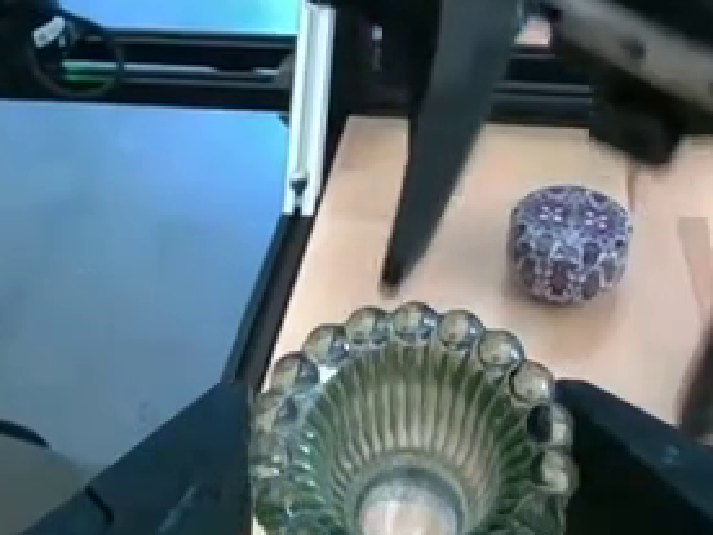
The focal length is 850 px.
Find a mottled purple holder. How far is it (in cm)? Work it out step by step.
Location: (569, 220)
Endpoints: (510, 245), (629, 245)
Span in pixels = 629 - 510 = 119 px
Physical span ≈ 5.9 cm
Depth = focal length * physical span / span in pixels = 850 * 5.9 / 119 = 42.1 cm
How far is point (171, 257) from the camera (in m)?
1.78
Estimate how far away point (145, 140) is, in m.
2.09
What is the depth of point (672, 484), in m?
0.07
